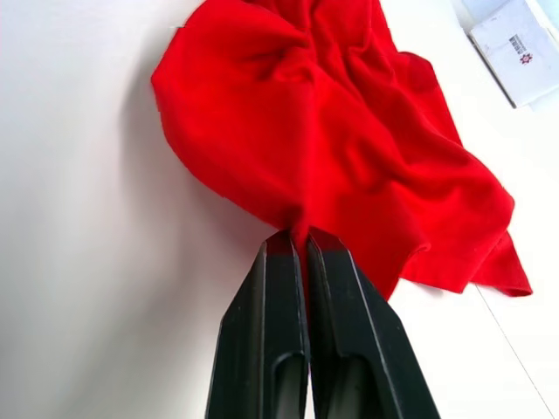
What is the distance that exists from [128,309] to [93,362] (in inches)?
0.68

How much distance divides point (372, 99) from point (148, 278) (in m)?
0.179

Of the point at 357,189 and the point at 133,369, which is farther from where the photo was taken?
the point at 357,189

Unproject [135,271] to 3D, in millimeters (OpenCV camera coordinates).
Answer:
(-48, 22, 115)

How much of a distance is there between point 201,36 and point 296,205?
0.102 m

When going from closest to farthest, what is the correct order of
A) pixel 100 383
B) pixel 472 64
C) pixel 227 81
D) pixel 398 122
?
pixel 100 383 → pixel 227 81 → pixel 398 122 → pixel 472 64

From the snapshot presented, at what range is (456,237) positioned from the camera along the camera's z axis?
203mm

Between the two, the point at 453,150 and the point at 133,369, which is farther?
the point at 453,150

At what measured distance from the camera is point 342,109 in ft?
0.646

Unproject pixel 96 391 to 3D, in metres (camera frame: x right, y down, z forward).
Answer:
(-0.052, 0.053, 0.097)

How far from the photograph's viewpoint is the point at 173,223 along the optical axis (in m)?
0.128

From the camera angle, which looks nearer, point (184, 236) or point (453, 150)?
point (184, 236)

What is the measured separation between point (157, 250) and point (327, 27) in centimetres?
18.2

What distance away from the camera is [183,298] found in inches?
4.68

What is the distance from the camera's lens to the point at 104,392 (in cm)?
9.7

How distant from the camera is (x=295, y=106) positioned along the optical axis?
0.497 ft

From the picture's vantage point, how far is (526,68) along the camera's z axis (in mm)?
464

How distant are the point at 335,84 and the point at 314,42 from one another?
34 millimetres

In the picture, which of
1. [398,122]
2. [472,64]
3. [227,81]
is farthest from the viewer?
[472,64]

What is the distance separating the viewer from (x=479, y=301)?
22.9 cm

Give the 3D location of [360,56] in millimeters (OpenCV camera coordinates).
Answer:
(57, -105, 238)

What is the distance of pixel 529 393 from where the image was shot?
21.3cm

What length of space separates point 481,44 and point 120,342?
585 millimetres
